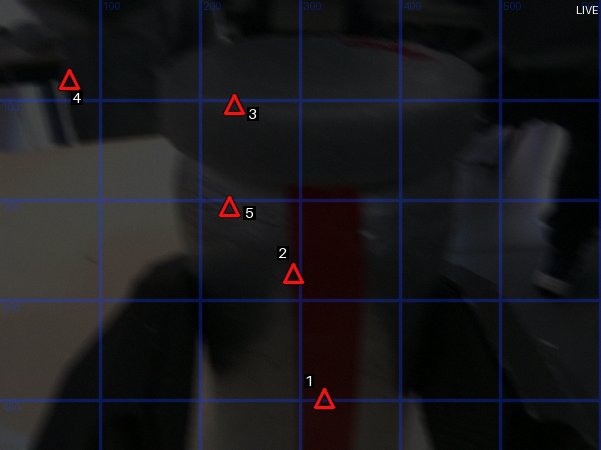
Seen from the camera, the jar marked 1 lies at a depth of 77 mm.
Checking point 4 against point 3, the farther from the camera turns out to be point 4.
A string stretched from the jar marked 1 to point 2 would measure 24 mm.
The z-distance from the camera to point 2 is 67 mm.
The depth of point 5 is 67 mm.
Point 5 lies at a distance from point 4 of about 1011 mm.
